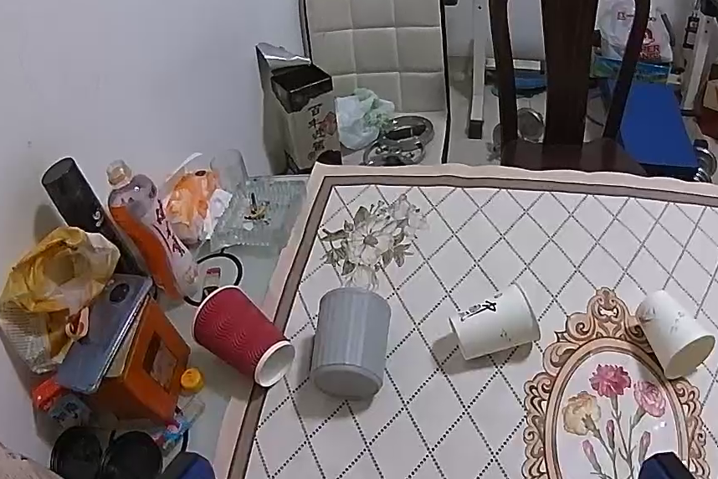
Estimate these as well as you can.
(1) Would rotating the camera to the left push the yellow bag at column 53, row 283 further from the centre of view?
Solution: no
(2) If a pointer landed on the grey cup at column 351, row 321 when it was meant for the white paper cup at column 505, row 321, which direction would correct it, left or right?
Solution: right
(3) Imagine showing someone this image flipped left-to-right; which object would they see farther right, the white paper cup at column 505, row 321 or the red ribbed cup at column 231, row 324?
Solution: the red ribbed cup
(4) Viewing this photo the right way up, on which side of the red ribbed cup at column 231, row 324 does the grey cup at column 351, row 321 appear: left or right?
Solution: right
